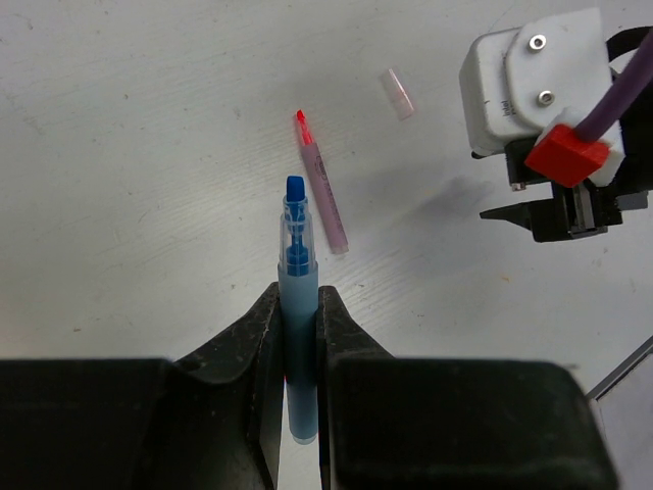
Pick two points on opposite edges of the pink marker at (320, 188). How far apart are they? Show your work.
True size ≈ 10.5 cm
Edge pixels: (297, 113), (341, 253)
Size in the image = √((341 − 297)² + (253 − 113)²) = 147 px
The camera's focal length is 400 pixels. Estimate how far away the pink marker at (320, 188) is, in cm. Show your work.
Distance = focal length × true size ÷ size in the image = 400 × 10.5 ÷ 147 = 28.6 cm
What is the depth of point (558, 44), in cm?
13.7
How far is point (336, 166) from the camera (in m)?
0.297
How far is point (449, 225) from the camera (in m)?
0.328
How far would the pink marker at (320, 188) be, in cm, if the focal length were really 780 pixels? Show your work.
Distance = focal length × true size ÷ size in the image = 780 × 10.5 ÷ 147 = 55.7 cm
